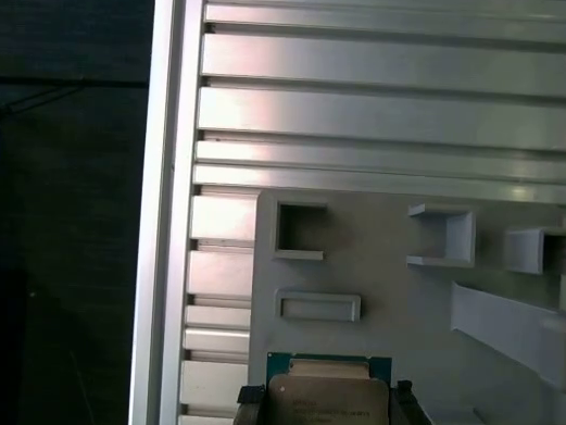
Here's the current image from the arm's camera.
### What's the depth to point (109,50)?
The estimated depth of point (109,50) from the camera is 1.245 metres.

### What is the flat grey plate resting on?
It is resting on a slotted silver metal surface.

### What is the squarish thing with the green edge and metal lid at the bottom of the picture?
A computer processor chip

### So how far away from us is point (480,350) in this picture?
The camera sees point (480,350) at a depth of 0.294 metres.

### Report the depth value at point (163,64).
The distance from the camera to point (163,64) is 0.324 metres.

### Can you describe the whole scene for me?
A grey plate with several raised plastic holders sits on a ridged, silver metal work surface. At the bottom, dark gripper fingers are on either side of a computer chip with a green edge. The area to the left of the metal surface is very dark.

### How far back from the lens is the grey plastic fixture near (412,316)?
The photo places the grey plastic fixture near (412,316) at a depth of 0.297 metres.

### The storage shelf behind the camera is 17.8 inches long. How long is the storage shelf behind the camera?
17.8 inches

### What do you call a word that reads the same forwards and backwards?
A palindrome

